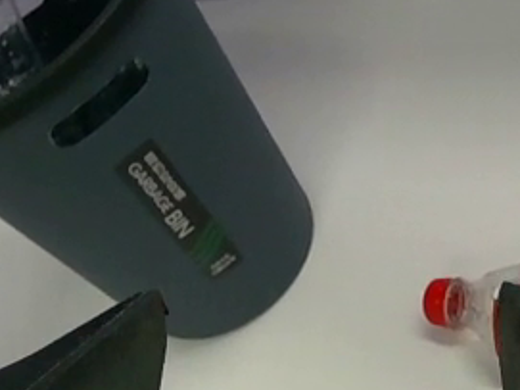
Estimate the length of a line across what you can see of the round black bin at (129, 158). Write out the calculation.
Physical size: about 16.5 cm
Edge pixels: (39, 243), (197, 6)
Size in pixels = sqrt((197 - 39)^2 + (243 - 6)^2) = 285 px
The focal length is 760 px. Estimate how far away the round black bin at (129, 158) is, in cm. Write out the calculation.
Distance from the camera = focal length * physical size / size in pixels = 760 * 16.5 / 285 = 44.0 cm
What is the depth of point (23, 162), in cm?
38.4
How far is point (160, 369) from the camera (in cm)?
14.5
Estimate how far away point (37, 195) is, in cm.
40.5
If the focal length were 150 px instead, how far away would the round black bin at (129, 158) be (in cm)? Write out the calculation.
Distance from the camera = focal length * physical size / size in pixels = 150 * 16.5 / 285 = 8.7 cm
